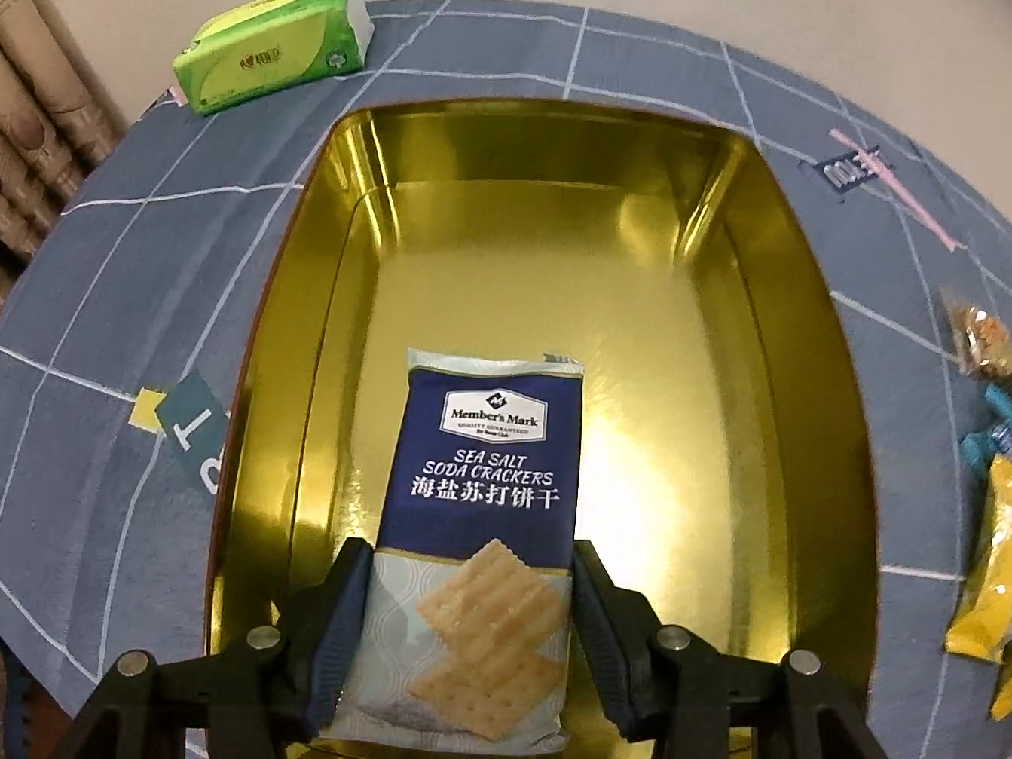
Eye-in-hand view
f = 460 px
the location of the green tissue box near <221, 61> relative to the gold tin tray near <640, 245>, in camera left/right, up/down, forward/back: 243 millimetres to the left, 172 millimetres up and 32 millimetres forward
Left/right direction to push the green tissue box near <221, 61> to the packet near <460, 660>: right.
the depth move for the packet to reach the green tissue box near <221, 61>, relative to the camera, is farther
